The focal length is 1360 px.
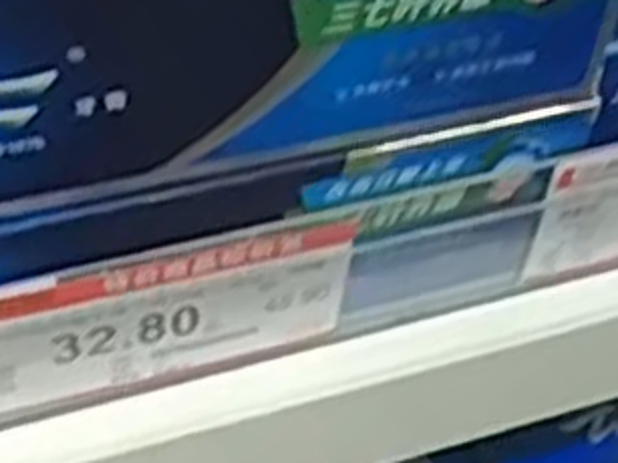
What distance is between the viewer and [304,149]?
276 mm

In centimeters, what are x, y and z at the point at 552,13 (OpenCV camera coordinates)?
(4.8, -4.3, 27.3)

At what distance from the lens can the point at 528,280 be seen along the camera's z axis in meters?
0.329

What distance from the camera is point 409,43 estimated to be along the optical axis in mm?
267

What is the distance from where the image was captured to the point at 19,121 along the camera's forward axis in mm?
244

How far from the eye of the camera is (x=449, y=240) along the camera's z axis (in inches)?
12.20

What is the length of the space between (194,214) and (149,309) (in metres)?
0.023

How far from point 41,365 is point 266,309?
5.1 cm

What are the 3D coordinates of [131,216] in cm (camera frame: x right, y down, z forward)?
(-3.5, -0.3, 26.6)

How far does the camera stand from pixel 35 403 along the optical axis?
0.945 feet

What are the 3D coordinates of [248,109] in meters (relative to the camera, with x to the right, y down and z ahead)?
(-0.012, -0.023, 0.263)

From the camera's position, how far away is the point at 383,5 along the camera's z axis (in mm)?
256

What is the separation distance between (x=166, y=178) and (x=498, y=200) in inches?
3.19

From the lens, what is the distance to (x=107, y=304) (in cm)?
27.7

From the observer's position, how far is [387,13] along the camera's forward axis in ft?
0.843

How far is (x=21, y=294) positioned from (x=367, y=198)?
0.075 meters
